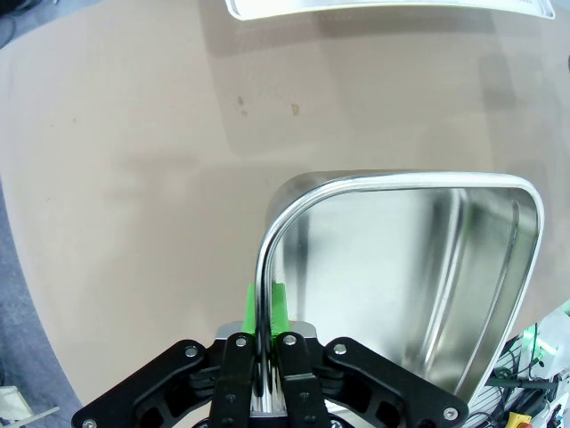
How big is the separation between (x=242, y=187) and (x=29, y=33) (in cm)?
35.2

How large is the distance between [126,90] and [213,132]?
0.11m

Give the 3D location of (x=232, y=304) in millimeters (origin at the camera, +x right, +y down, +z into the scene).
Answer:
(-52, 94, 355)

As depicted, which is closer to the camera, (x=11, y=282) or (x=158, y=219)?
(x=158, y=219)

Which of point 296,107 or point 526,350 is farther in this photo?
point 526,350

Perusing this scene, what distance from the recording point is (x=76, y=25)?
0.925ft

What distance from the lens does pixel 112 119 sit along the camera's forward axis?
12.13 inches

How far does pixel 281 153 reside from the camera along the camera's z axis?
0.34m

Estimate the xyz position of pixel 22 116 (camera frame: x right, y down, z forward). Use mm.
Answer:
(-309, -126, 289)

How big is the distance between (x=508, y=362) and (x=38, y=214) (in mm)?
1000

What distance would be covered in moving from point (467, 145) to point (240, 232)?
1.005 feet

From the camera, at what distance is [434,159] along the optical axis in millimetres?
358

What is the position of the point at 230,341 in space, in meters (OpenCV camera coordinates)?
(-0.017, 0.043, 0.109)

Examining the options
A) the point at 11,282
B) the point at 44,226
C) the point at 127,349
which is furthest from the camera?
the point at 11,282

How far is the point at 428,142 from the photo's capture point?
0.35 metres

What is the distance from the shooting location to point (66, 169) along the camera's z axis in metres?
0.31

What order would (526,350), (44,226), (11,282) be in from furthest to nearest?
(11,282) > (526,350) > (44,226)

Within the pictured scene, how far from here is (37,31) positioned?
0.27 m

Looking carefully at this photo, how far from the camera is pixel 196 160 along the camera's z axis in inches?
12.87

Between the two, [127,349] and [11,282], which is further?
[11,282]

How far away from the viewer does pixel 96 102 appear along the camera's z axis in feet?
0.99

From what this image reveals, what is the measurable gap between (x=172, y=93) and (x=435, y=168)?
1.038ft

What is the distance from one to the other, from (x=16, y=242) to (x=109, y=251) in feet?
0.46
